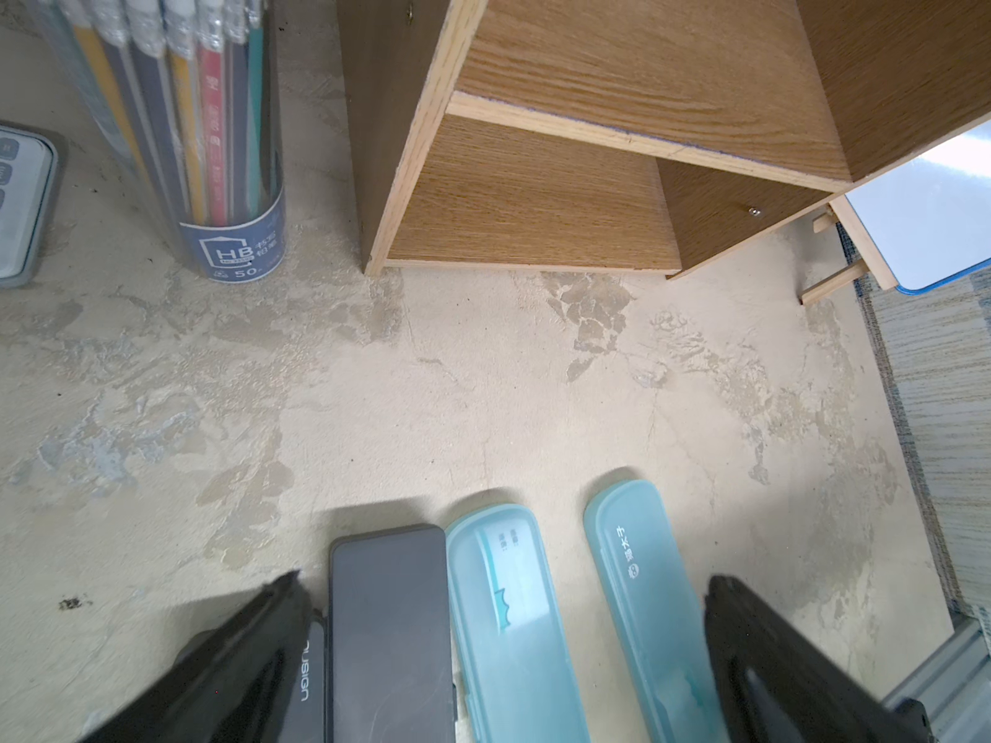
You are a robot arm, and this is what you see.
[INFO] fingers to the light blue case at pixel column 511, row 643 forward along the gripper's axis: 0.105 m.
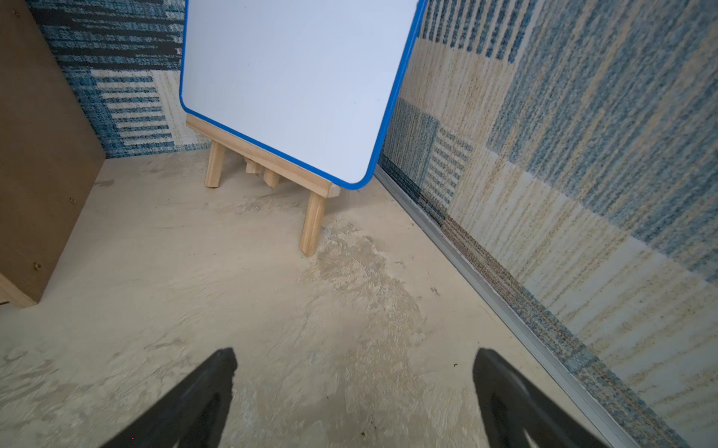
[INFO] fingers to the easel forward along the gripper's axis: 0.202 m.
